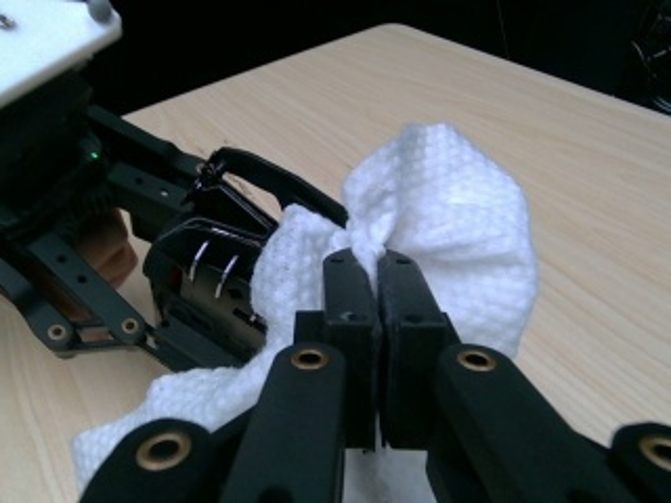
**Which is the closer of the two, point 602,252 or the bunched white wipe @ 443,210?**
The bunched white wipe @ 443,210

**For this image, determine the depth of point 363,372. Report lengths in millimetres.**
About 75 millimetres

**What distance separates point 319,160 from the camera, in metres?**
About 0.377 metres

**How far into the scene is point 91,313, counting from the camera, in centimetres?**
About 15.4 centimetres

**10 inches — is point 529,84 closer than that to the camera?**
No

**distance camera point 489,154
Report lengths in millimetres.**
About 373 millimetres

